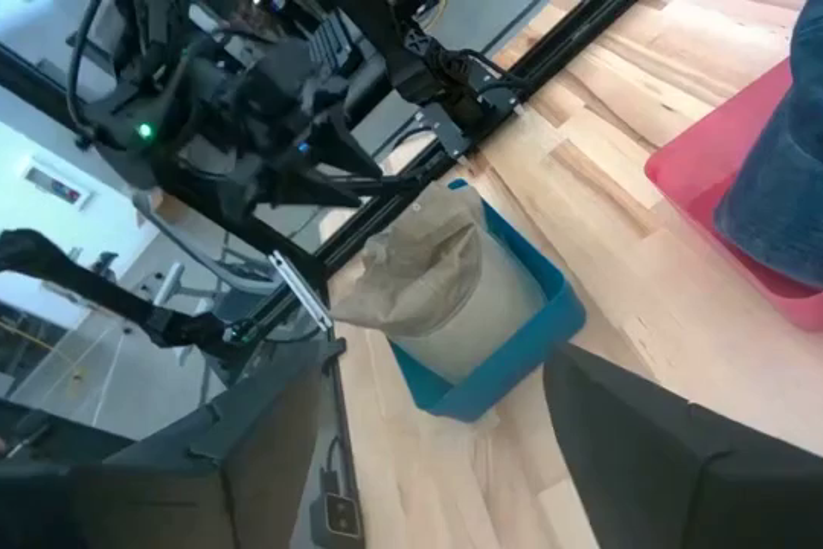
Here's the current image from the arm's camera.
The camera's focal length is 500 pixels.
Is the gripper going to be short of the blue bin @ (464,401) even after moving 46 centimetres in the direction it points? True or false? False
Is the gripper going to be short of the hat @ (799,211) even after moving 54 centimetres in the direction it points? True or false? False
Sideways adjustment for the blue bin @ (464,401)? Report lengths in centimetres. 6 centimetres to the right
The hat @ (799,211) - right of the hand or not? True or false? True
